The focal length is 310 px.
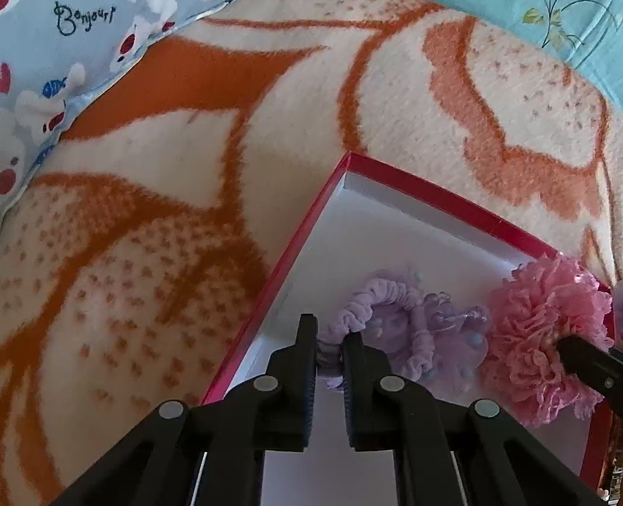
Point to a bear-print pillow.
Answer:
(42, 26)

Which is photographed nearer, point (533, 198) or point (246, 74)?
point (533, 198)

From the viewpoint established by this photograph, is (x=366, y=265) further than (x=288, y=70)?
No

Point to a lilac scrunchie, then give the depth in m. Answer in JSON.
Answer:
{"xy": [393, 320], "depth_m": 0.122}

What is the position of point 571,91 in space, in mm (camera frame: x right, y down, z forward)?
(296, -184, 222)

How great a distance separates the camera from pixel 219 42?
23.9 cm

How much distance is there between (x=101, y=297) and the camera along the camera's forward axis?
134 mm

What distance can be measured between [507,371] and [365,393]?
3.64 inches

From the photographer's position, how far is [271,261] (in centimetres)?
16.0

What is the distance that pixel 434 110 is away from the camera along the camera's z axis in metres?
0.219

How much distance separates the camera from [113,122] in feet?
0.631

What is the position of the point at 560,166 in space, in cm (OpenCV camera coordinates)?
(23.9, -8.2, 21.8)

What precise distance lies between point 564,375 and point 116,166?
0.949 feet

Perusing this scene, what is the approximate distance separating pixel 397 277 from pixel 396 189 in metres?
0.058

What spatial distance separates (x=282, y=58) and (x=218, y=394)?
25.5 centimetres

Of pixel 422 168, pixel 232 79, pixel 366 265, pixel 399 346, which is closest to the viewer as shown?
pixel 399 346

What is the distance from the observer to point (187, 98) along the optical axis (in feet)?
0.683

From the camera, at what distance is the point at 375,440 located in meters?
0.064

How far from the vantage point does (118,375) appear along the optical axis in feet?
0.384
